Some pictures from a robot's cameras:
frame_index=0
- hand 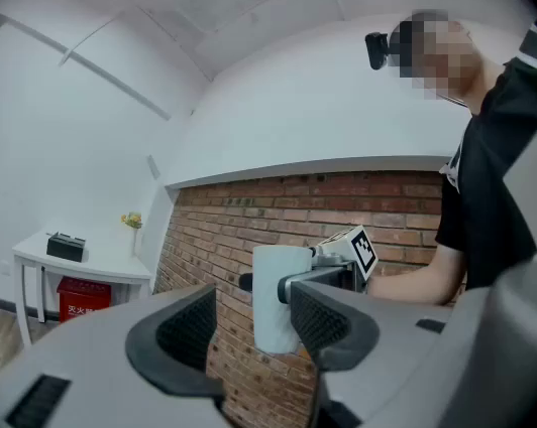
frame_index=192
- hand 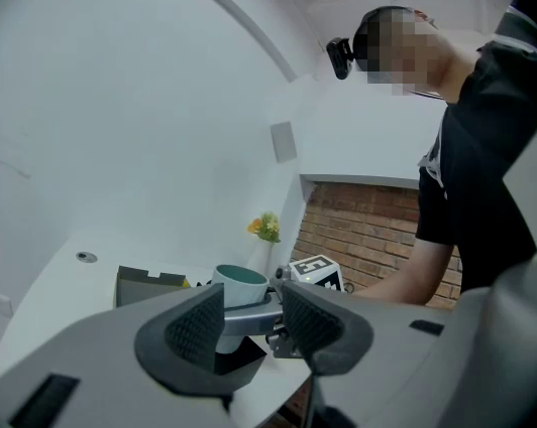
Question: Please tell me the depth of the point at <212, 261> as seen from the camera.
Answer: 67.7 cm

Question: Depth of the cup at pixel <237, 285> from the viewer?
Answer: 17.1 cm

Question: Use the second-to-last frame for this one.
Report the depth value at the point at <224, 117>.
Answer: 96.0 cm

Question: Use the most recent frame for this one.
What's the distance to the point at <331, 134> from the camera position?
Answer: 79.2 cm

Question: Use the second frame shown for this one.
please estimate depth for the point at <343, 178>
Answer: 72.9 cm

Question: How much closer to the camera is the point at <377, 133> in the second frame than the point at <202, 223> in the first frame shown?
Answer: 30.5 cm

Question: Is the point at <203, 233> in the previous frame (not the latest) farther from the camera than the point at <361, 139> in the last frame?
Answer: yes

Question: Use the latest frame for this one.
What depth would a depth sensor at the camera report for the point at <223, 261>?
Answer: 72.3 cm

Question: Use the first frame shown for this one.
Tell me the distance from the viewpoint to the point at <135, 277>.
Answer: 64.1 cm

